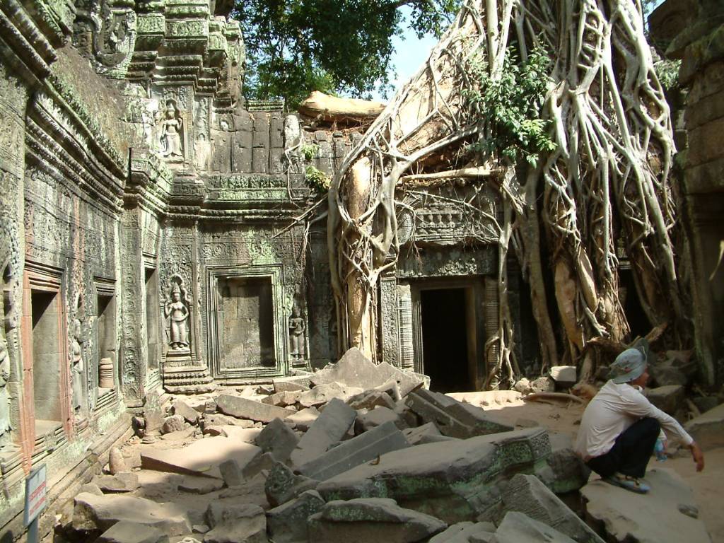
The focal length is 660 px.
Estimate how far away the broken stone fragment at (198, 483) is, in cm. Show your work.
Edge pixels: (180, 482), (222, 487)
Real span ≈ 31.6 cm
Apparent span = √((222 - 180)² + (487 - 482)²) = 42 px
Depth = focal length · real span / apparent span = 660 · 31.6 / 42 = 496.6 cm
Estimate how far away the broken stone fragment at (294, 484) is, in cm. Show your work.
Edge pixels: (269, 506), (317, 481)
Real span ≈ 33.2 cm
Apparent span = √((317 - 269)² + (506 - 481)²) = 54 px
Depth = focal length · real span / apparent span = 660 · 33.2 / 54 = 405.8 cm
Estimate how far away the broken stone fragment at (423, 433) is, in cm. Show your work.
Edge pixels: (406, 438), (439, 430)
Real span ≈ 26.8 cm
Apparent span = √((439 - 406)² + (438 - 430)²) = 34 px
Depth = focal length · real span / apparent span = 660 · 26.8 / 34 = 520.2 cm
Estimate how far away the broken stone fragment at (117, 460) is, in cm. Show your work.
Edge pixels: (114, 446), (114, 474)
Real span ≈ 22.7 cm
Apparent span = 474 - 446 = 28 px
Depth = focal length · real span / apparent span = 660 · 22.7 / 28 = 535.1 cm
